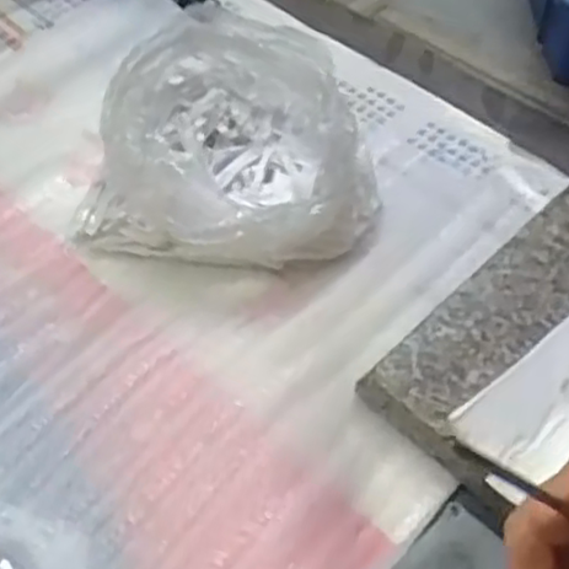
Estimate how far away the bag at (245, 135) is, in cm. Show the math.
Endpoints: (82, 202), (380, 202)
Real size: about 17.7 cm
Apparent size = 380 - 82 = 298 px
Focal length: about 820 px
Depth = focal length * real size / apparent size = 820 * 17.7 / 298 = 48.7 cm
